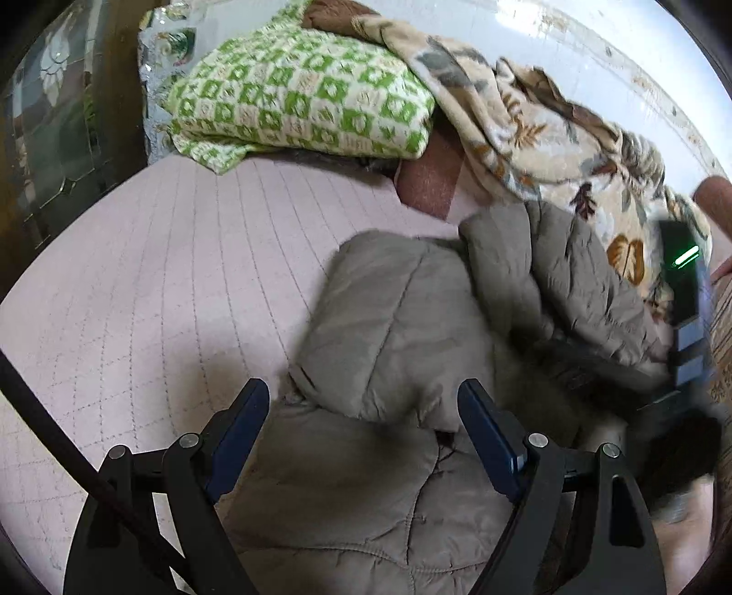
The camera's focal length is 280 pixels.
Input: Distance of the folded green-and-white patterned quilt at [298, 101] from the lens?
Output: 12.6 in
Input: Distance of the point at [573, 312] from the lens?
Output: 7.8 in
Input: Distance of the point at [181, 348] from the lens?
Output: 7.8 in
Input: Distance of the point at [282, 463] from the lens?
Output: 5.3 in
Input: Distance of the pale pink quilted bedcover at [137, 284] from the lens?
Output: 9.0 in
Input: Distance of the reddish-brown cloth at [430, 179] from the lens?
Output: 17.1 in
